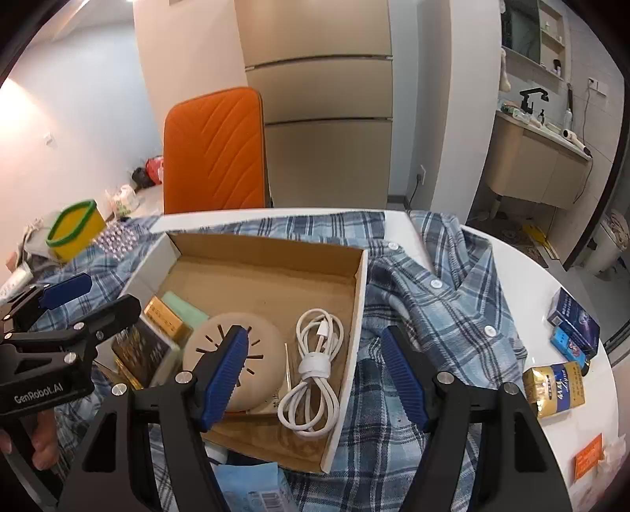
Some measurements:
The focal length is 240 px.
Input: how far away is the cardboard box at pixel x=360, y=299 from the camera in this shot
A rough figure will do.
Output: 0.18 meters.
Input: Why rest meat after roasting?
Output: Resting lets the juices settle so that less is lost when the meat is cut.
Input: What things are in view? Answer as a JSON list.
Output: ["open cardboard box", "coiled white cable", "round beige object", "plaid shirt", "orange chair", "white table", "small packages", "yellow and green container", "sink with black faucet", "black gripper arms with blue pads"]
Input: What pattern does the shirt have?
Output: The shirt has a blue and white plaid pattern.
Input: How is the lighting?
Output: Bright indoor lighting
